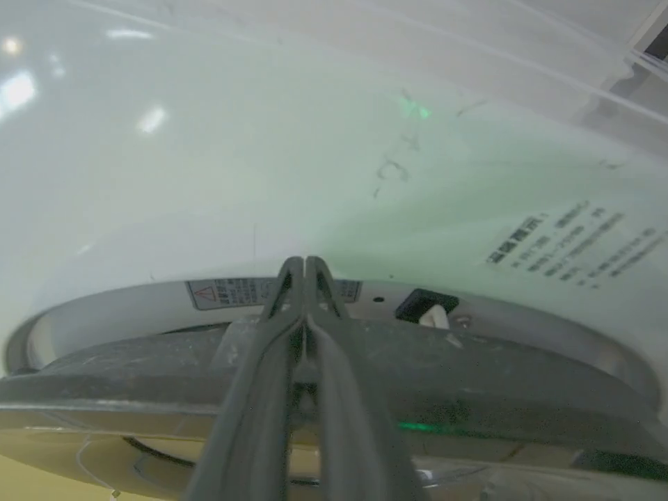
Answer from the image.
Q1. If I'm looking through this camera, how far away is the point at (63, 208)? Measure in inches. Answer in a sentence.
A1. The range from the camera to the point at (63, 208) is 3.7 inches.

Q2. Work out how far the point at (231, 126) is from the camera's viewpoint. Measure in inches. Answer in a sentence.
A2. The point at (231, 126) sits 3.0 inches from the camera.

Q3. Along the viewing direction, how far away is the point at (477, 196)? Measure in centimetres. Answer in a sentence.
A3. Seen from the camera, the point at (477, 196) lies at a depth of 9.4 centimetres.

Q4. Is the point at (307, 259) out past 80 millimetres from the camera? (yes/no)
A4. yes

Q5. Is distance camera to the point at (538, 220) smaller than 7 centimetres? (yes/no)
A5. no

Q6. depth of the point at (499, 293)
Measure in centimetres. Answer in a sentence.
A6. In this image, the depth of the point at (499, 293) is roughly 12.8 centimetres.

